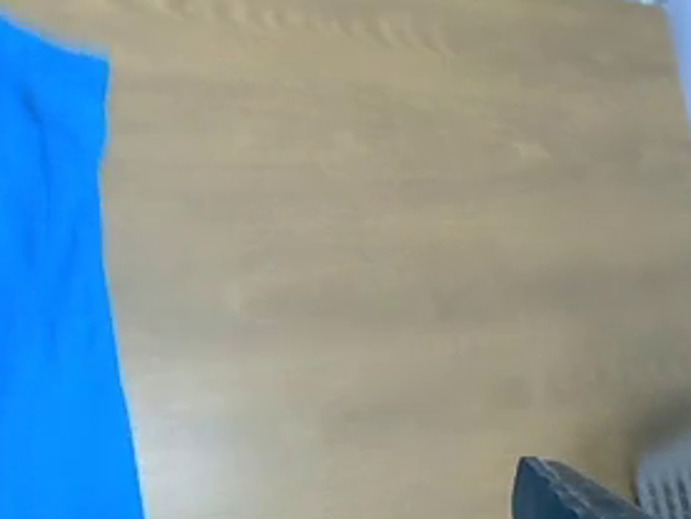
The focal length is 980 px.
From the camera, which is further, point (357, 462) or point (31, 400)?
point (357, 462)

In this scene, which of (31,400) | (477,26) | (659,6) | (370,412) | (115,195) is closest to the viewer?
(31,400)

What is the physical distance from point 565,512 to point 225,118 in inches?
17.43

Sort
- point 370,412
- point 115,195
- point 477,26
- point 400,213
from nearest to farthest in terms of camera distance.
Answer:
point 115,195, point 370,412, point 400,213, point 477,26

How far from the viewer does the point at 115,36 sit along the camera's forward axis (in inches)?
20.29

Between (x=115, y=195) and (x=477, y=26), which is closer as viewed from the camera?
(x=115, y=195)

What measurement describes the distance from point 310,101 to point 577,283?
8.89 inches

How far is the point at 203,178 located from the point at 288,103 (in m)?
0.078

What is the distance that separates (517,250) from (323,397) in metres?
0.189

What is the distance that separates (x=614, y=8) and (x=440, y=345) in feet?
1.122

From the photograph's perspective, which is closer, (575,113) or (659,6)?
(575,113)

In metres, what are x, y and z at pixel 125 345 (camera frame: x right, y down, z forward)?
(-0.107, 0.042, 0.468)

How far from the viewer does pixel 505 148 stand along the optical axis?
0.664 m

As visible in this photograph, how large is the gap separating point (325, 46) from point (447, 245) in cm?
14.0

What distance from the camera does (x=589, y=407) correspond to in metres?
0.643

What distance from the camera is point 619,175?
72.7cm

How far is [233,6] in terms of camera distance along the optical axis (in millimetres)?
565

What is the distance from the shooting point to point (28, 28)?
48.6cm

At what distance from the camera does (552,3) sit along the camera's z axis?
0.736 m

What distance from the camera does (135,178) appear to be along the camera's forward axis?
49.8 cm

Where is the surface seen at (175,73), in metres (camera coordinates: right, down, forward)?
(-0.091, -0.098, 0.530)

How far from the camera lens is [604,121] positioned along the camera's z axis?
0.735 metres

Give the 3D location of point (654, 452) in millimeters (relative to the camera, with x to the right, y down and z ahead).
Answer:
(206, 130, 654)
